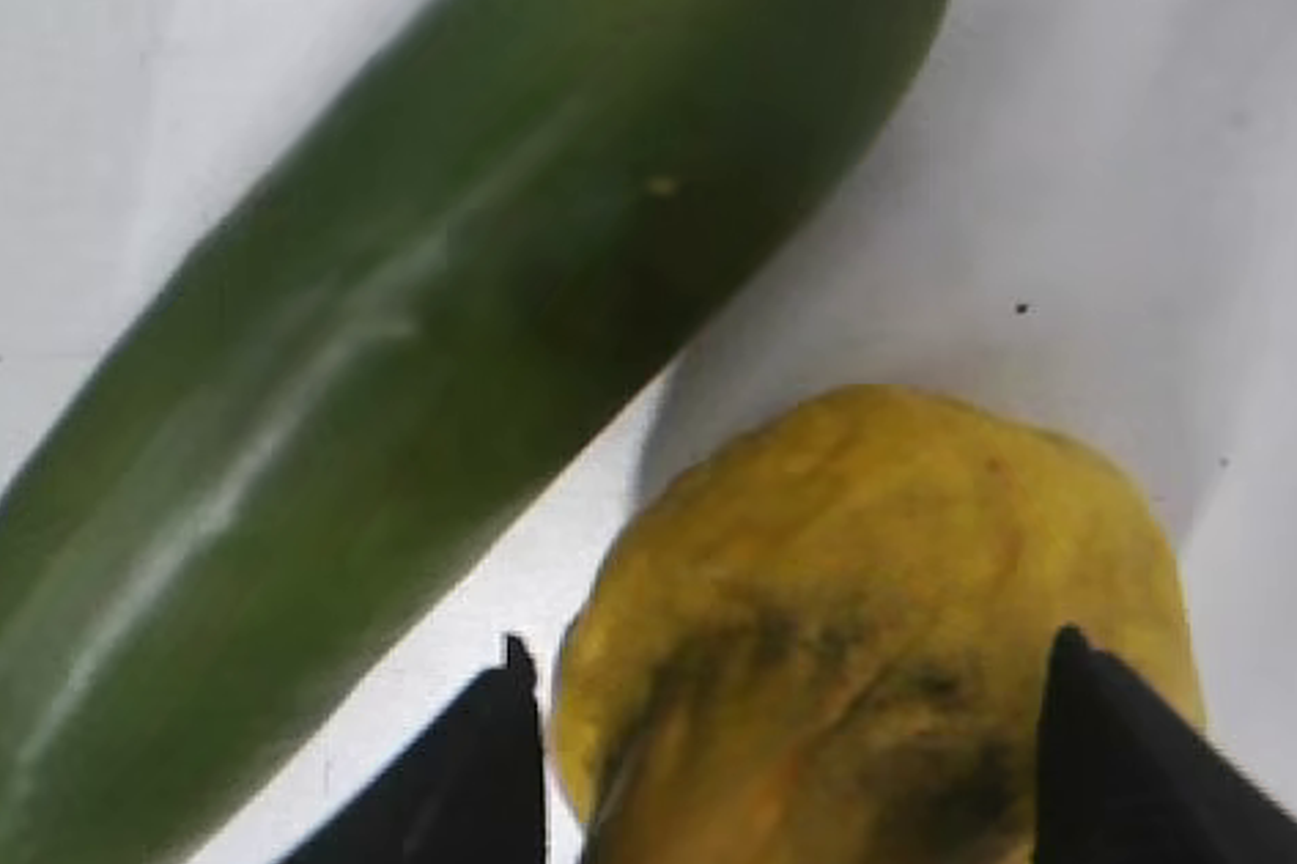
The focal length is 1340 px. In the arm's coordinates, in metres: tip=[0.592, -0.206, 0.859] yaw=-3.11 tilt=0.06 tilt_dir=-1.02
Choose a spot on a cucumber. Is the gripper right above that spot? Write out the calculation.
Cucumber: pixel (618, 111)
Spot straight below the gripper: (791, 748)
Error right in the picture ≈ -0.016 m
Error up in the picture ≈ 0.054 m
Picture right, in the arm's axes = (cos(yaw), sin(yaw)) = (cos(-3.11), sin(-3.11)) = (-1.000, -0.032)
Picture up, in the arm's axes = (-sin(yaw), cos(yaw)) = (0.032, -1.000)
Move = error right * picture right + error up * picture up = -0.016 * (-1.000, -0.032) + 0.054 * (0.032, -1.000) = (0.018, -0.053) m
Goal = tip + move = (0.592, -0.206) + (0.018, -0.053) = (0.610, -0.259) m
Length of the move = sqrt(0.018^2 + (-0.053)^2) = 0.056 m
Lined up (within 0.02 m)? 0.056 >= 0.02, so no
